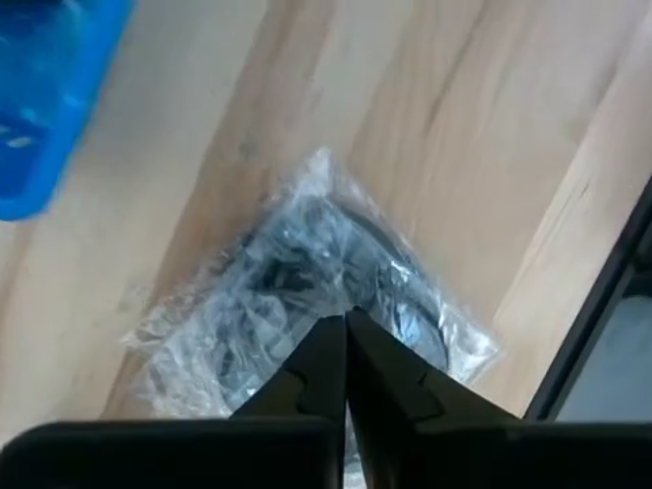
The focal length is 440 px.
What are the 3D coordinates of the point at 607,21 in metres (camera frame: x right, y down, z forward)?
(0.113, -0.090, 0.184)

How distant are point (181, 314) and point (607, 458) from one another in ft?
0.461

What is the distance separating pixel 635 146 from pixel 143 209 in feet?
0.682

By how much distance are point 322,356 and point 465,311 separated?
0.421 feet

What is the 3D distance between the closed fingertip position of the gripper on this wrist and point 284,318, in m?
0.054

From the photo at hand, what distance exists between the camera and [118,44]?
5.20 inches

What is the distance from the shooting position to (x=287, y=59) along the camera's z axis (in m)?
0.149

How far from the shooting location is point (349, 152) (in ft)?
0.533

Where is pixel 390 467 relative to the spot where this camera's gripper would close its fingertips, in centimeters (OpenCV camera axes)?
(0.7, 1.5, -4.0)

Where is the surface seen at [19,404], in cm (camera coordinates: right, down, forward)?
(-10.6, 5.6, 14.5)

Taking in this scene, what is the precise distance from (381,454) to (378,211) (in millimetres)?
108

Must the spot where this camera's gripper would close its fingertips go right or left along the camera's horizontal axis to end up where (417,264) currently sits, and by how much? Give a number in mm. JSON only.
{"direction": "right", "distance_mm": 33}

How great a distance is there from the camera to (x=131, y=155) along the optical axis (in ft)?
0.459

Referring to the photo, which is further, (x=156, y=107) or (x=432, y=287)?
(x=432, y=287)

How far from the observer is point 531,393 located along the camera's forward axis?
0.214 metres

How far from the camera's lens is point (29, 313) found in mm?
140

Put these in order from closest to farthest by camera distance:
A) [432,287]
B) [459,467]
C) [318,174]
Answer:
1. [459,467]
2. [318,174]
3. [432,287]

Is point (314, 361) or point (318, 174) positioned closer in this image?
point (314, 361)

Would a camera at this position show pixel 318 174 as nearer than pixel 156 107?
No

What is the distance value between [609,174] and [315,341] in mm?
177

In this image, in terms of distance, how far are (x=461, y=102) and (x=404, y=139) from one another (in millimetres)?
27

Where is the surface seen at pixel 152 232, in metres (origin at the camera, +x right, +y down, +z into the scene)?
(-0.059, -0.004, 0.147)

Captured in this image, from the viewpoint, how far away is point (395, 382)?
0.230ft

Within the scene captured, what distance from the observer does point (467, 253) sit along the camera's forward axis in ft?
0.613

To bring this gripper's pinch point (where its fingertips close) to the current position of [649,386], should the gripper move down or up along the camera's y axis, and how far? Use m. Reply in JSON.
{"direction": "down", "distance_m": 0.055}

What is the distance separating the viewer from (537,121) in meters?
0.184

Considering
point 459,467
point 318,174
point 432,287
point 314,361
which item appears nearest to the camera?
point 459,467
